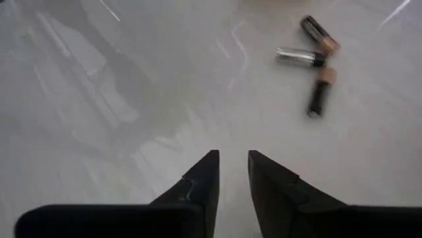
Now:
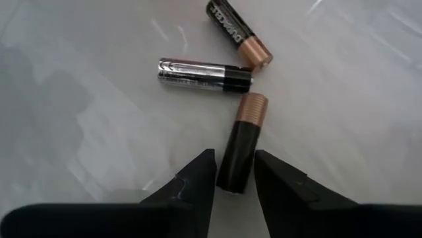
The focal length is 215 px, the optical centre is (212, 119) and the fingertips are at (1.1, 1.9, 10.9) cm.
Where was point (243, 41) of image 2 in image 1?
[322, 39]
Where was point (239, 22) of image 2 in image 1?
[319, 29]
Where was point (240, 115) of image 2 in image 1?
[318, 77]
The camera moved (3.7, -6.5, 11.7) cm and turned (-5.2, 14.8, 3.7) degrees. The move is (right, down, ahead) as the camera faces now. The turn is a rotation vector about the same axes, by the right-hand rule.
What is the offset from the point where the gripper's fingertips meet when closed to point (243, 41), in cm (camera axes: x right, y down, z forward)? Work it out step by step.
Same point in image 1: (322, 39)
Lens distortion: small
Corrected for the turn = (322, 39) rotated by (5.2, -14.8, -3.7) degrees = (256, 19)
Shift in y = 19 - 41 = -22 px
Pixels from centre = 19 - 119 = -100 px
Depth = (focal length * move down - pixels from centre * move ahead) / shift = (215 * (-6.5) - (-100) * 11.7) / (-22) = (-1397.5 - (-1170)) / (-22) = -227.5 / (-22) = 10.3 cm
Right of the camera = (x - centre x) * depth / focal length = (243 - 212) * 10.3 / 215 = 1.5 cm
Down from the camera = (y - centre y) * depth / focal length = (41 - 119) * 10.3 / 215 = -3.7 cm
From the fingertips = (right, down, depth) - fingertips = (1.5, -3.7, 10.3) - (1.1, 1.9, 10.9) = (0.4, -5.6, -0.6) cm
Between the fingers? no
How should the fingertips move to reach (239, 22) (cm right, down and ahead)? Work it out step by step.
Same point in image 1: (319, 29)
Lens distortion: small, but there's too little parallax to triangulate reliably
Estimated depth ~ 10.7 cm
Right of the camera = (x - centre x) * depth / focal length = (239 - 212) * 10.7 / 215 = 1.3 cm
Down from the camera = (y - centre y) * depth / focal length = (22 - 119) * 10.7 / 215 = -4.8 cm
From the fingertips = (right, down, depth) - fingertips = (1.3, -4.8, 10.7) - (1.1, 1.9, 10.9) = (0.2, -6.7, -0.2) cm
Between the fingers? no
